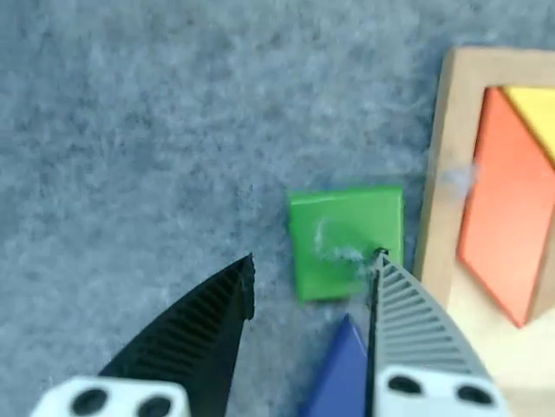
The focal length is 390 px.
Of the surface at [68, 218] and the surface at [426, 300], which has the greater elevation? surface at [426, 300]
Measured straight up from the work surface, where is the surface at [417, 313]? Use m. 0.037
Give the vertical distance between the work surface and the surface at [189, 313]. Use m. 0.035
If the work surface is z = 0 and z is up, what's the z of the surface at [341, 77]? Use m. 0.000
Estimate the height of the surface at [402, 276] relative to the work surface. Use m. 0.023
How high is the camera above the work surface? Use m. 0.124
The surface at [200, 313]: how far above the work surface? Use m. 0.034
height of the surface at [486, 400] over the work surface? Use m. 0.062
